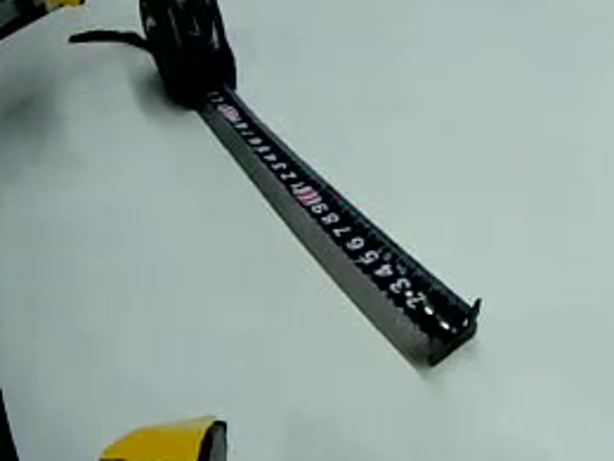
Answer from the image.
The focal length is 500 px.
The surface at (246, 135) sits 28 centimetres from the camera.
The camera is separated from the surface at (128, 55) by 41 centimetres.
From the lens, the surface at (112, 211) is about 27 centimetres away.
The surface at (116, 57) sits 41 centimetres from the camera.
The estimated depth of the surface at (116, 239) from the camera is 26 centimetres.
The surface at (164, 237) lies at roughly 25 centimetres from the camera.
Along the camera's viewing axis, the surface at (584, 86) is 29 centimetres out.
